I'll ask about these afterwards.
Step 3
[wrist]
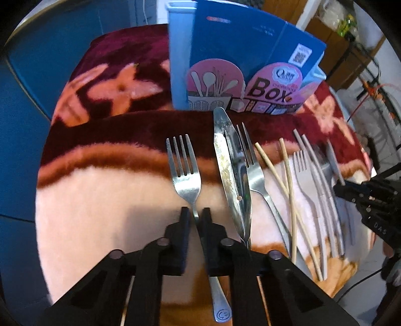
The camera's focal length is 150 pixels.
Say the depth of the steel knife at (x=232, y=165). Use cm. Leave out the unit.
12.5
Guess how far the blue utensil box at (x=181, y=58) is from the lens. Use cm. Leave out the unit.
10.0
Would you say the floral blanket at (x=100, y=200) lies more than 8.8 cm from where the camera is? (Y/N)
Y
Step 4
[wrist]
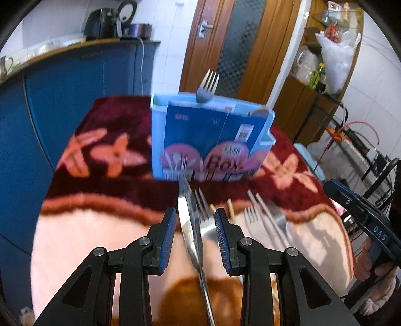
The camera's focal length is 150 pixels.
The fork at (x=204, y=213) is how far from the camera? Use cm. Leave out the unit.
19.3
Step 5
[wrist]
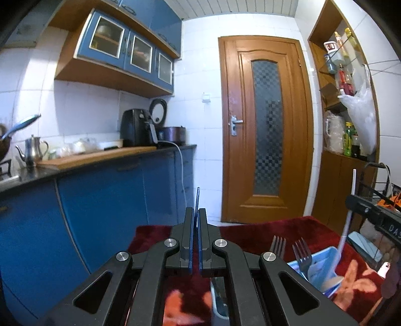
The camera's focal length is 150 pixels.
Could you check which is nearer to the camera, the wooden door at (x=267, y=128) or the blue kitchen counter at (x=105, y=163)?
blue kitchen counter
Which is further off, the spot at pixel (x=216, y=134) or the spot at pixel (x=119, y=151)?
spot at pixel (x=216, y=134)
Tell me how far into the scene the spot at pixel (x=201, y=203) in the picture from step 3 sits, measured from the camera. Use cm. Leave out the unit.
12.8
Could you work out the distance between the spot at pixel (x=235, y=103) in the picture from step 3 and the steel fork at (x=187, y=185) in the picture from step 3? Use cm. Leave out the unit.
9.8
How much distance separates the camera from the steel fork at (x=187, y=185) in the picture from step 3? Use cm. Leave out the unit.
12.8
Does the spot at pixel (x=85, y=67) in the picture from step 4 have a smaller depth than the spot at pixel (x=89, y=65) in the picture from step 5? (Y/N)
Y
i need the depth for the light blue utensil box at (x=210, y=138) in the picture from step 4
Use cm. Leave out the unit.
18.0
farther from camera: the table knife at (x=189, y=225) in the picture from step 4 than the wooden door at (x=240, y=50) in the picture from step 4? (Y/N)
N
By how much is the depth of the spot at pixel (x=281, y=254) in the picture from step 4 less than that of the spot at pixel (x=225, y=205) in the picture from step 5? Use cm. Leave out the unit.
141.4
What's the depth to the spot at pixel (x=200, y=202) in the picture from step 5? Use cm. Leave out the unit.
159.3
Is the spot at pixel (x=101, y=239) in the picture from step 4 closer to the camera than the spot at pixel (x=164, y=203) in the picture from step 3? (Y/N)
N
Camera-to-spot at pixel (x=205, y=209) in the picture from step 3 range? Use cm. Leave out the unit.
12.0
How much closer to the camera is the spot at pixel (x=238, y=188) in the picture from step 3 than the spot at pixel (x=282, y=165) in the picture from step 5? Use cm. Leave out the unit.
113.4
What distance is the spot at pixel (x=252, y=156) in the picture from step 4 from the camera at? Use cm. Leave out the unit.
21.8
